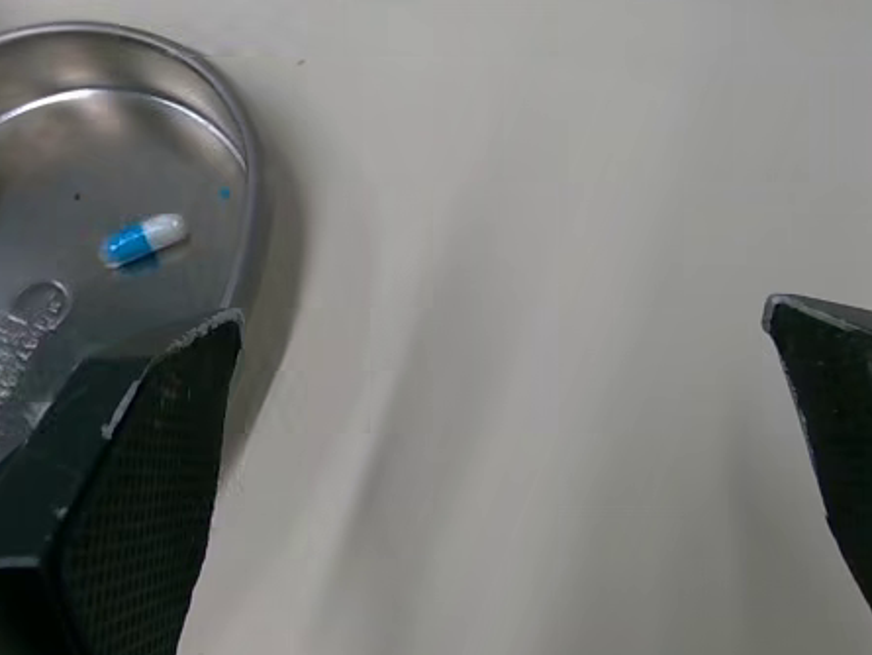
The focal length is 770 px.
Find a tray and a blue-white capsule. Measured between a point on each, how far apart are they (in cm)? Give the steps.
Tray: at (44, 138), depth ≈ 20.7 cm
Blue-white capsule: at (134, 242), depth ≈ 18.8 cm
Gap across the image ≈ 4.4 cm
Depth gap = 20.7 - 18.8 = 1.9 cm
Distance = √(gap across the image² + depth gap²) = √(4.4² + 1.9²) = 4.8 cm
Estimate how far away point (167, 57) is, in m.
0.201
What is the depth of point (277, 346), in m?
0.174
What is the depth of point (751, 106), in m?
0.209
